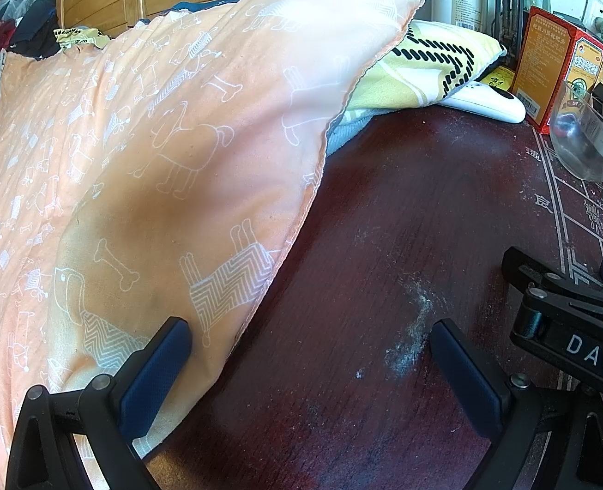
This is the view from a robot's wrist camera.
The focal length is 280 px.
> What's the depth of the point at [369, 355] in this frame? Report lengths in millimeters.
roughly 107 millimeters
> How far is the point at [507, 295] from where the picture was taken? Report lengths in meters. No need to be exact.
roughly 0.11 meters
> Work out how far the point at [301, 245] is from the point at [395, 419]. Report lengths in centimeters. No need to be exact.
roughly 9 centimeters
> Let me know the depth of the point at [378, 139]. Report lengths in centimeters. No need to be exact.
roughly 18 centimeters
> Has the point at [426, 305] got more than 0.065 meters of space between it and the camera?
yes
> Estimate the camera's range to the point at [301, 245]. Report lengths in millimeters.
roughly 136 millimeters
